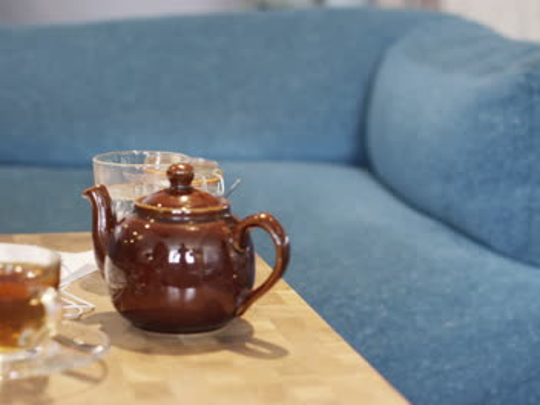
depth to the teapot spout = 4.4 feet
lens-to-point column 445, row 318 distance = 5.8 feet
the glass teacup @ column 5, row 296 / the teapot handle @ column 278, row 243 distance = 0.8 feet
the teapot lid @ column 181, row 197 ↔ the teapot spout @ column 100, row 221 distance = 0.4 feet
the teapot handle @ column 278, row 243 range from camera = 4.0 feet
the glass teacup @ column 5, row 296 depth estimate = 3.7 feet
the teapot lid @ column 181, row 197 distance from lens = 4.1 feet
